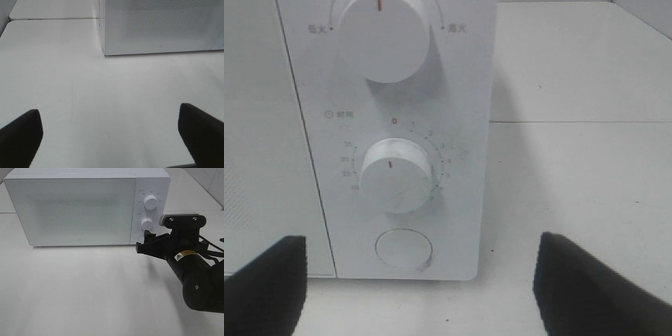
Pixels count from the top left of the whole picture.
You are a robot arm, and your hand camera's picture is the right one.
Q: how much to nudge the hand left or right for the round door button @ (403,249)
Use centimetres. Round it. Answer in JSON. Positive means right.
A: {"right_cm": -1}
Q: How far is the timer knob @ (398,177) laterally from where the fingertips are in centimetres? Round it. Answer in JSON. Positive means right.
A: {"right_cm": -1}
Q: Going 6 centimetres along the direction the fingers point: short of the timer knob @ (398,177) still? Answer in JSON.
A: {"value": true}
